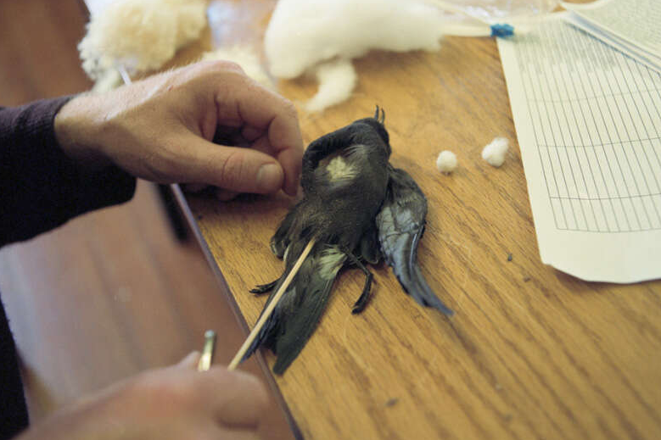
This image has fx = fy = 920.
Q: distance between the bird tail feather at x=299, y=304 and the cotton batting pile at x=349, y=33? Round it.
Around 22 centimetres.

Estimate the camera's range to the bird tail feather at x=299, y=304. Round it.
Around 48 centimetres.

Estimate depth: the wooden skewer at x=270, y=306. Round it.
Around 47 centimetres.

